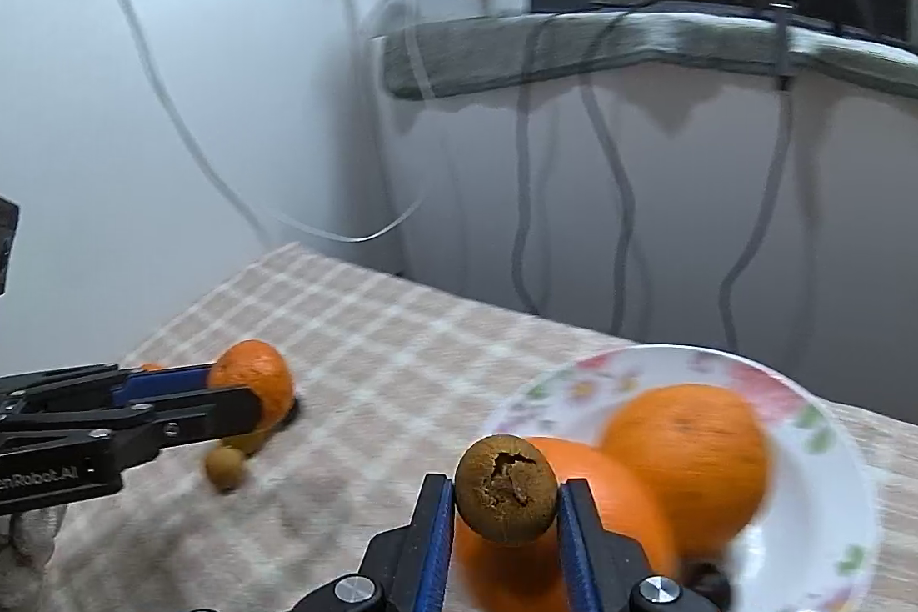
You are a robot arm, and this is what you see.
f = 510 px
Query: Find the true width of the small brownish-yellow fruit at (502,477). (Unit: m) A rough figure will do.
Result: roughly 0.02 m
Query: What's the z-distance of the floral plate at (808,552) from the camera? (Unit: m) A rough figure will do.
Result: roughly 0.17 m
